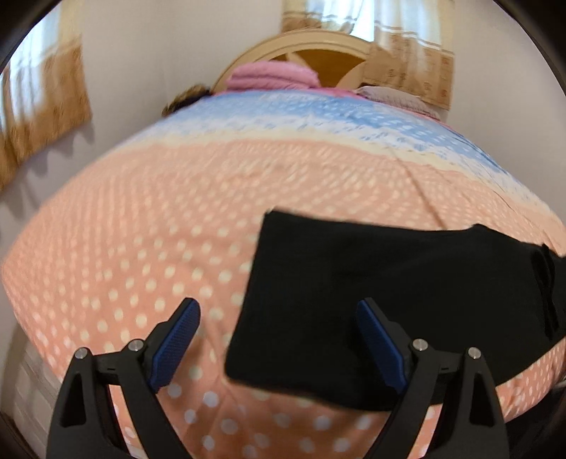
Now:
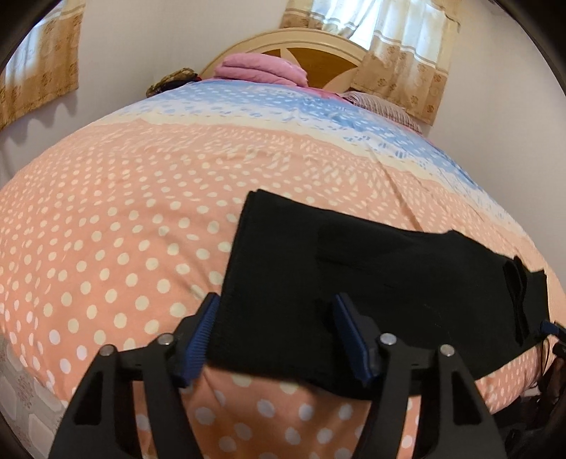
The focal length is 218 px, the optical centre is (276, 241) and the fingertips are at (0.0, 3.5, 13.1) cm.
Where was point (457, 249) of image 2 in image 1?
[482, 244]
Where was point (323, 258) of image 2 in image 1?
[342, 271]
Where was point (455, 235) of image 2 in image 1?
[479, 229]
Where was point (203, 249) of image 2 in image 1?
[225, 272]
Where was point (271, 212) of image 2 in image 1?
[287, 230]
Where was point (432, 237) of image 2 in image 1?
[456, 235]
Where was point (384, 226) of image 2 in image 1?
[406, 230]
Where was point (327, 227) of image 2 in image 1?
[345, 239]
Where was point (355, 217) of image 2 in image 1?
[374, 225]
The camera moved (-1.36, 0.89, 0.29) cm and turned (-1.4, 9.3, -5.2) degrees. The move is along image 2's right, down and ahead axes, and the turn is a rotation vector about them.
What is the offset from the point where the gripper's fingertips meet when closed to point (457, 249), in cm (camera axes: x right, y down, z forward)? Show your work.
In image 1: (482, 244)
Lens distortion: too large to triangulate
Estimated depth ≈ 17.8 cm
Right of the camera ≈ 20.0 cm
Down from the camera ≈ 0.8 cm
From the fingertips = (right, down, depth) - fingertips = (20.0, 0.8, 17.8) - (0.0, 3.5, 13.1) = (20.0, -2.7, 4.7) cm
Would closing now pinch that exact spot? no
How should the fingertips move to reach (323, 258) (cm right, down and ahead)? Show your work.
In image 1: (342, 271)
Lens distortion: too large to triangulate
Estimated depth ≈ 13.9 cm
Right of the camera = (x - centre x) · depth / focal length = (323 - 276) · 13.9 / 218 = 3.0 cm
Down from the camera = (y - centre y) · depth / focal length = (258 - 241) · 13.9 / 218 = 1.1 cm
From the fingertips = (right, down, depth) - fingertips = (3.0, 1.1, 13.9) - (0.0, 3.5, 13.1) = (3.0, -2.4, 0.8) cm
Would closing now pinch that exact spot? no
